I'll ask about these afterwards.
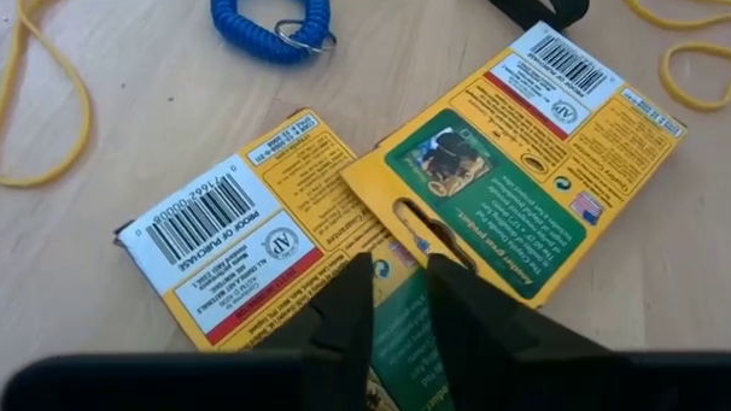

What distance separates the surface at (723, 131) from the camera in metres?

about 0.161 m

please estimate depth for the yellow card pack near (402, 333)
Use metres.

about 0.104 m

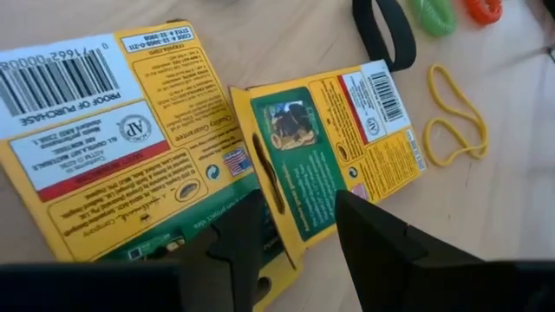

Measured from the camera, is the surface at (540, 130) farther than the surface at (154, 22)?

yes

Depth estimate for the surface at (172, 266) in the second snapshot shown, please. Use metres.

about 0.035 m

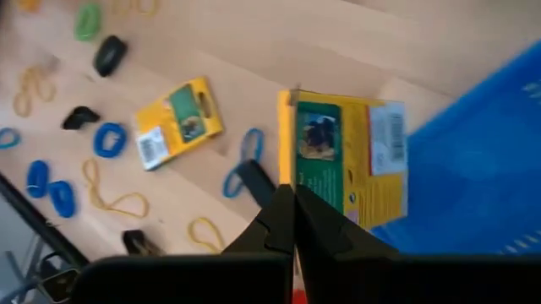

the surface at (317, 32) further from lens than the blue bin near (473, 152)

yes

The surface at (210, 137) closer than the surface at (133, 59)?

yes

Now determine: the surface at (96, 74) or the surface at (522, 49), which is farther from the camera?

the surface at (96, 74)

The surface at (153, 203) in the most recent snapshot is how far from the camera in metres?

about 0.339 m

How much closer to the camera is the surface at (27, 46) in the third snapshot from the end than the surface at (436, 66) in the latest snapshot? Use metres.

0.076 m

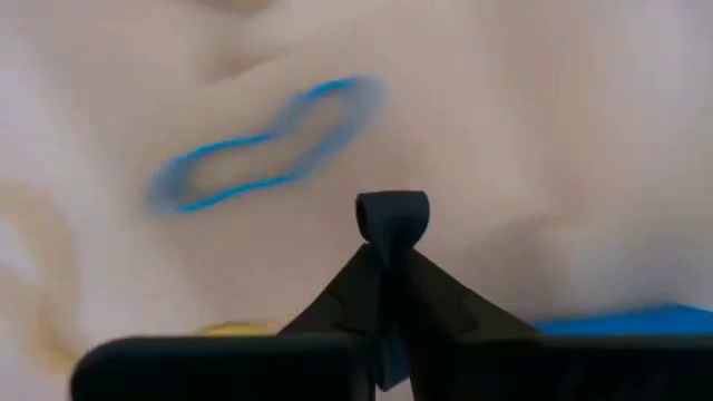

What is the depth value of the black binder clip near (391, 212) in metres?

about 0.101 m

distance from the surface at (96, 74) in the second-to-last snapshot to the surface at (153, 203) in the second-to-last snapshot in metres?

about 0.204 m

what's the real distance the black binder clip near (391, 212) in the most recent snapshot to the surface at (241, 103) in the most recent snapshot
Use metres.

about 0.066 m

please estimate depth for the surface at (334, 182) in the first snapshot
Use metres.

about 0.121 m

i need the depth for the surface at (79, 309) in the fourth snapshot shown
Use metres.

about 0.131 m

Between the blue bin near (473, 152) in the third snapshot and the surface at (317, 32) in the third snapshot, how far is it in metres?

about 0.168 m

